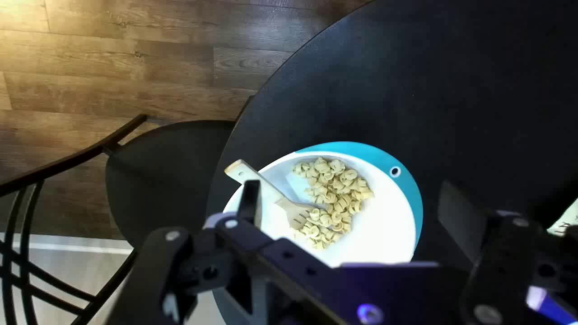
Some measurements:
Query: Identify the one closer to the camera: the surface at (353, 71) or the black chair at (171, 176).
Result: The surface at (353, 71)
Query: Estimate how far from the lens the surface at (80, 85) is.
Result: 129.3 cm
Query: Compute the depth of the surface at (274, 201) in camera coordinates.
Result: 57.2 cm
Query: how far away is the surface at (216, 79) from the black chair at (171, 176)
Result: 51.4 cm
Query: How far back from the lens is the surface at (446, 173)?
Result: 60.8 cm
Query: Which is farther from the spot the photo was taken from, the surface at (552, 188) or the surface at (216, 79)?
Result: The surface at (216, 79)
